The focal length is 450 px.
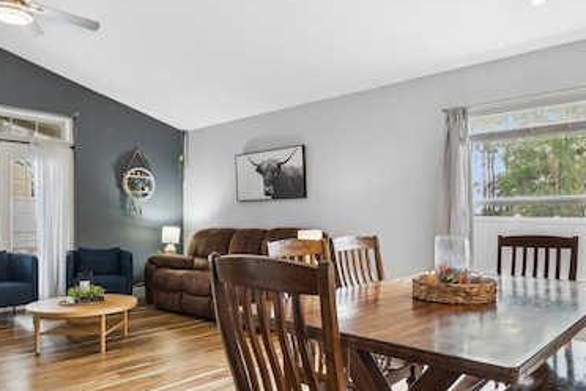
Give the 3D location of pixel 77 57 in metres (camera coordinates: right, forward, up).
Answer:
(-2.38, 5.13, 1.51)

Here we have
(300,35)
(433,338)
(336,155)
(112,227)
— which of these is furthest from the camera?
(112,227)

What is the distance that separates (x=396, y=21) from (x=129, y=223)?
437 centimetres

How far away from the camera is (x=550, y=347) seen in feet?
3.78

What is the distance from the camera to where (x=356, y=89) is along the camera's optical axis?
183 inches

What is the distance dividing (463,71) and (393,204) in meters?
1.31

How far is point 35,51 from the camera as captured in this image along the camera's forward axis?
5.18 metres

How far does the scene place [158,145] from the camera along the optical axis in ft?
21.3

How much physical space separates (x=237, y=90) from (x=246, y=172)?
109 cm

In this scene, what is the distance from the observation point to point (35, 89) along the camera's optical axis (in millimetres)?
5458

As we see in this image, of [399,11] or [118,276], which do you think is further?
[118,276]

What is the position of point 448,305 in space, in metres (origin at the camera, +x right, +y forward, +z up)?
(0.59, 1.68, -0.42)

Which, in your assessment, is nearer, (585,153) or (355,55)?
(585,153)

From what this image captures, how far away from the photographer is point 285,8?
11.8 ft

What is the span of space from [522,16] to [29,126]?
17.3ft

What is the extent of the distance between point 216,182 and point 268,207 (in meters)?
1.06

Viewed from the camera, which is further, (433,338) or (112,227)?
(112,227)

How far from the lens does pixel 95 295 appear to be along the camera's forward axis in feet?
12.9

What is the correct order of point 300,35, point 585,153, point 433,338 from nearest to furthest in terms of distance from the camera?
point 433,338
point 585,153
point 300,35

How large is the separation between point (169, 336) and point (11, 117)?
10.8 feet

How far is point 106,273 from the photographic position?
5.33 m

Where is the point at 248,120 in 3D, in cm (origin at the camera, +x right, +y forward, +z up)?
(-57, 586, 94)

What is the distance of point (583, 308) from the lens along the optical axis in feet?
5.23
